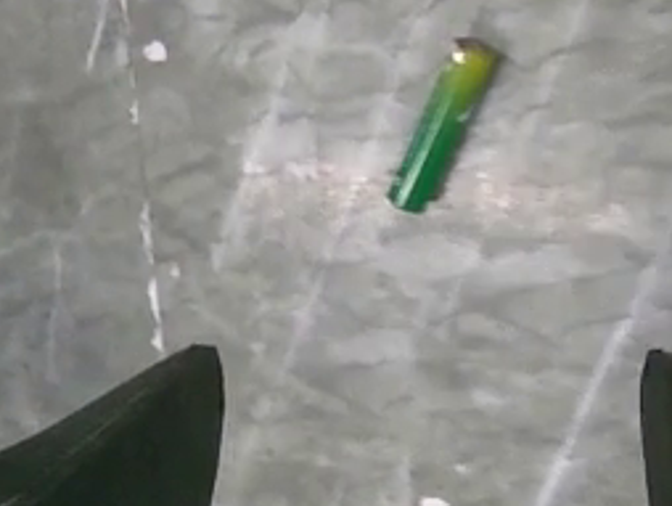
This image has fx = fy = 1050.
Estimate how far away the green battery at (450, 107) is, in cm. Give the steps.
Real span ≈ 4.5 cm
Endpoints: (402, 211), (481, 43)
Span in the image = √((481 − 402)² + (211 − 43)²) = 186 px
Distance = focal length × real span ÷ span in the image = 1050 × 4.5 ÷ 186 = 25.4 cm
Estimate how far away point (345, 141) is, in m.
0.261
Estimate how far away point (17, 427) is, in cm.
33.4
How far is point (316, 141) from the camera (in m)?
0.264
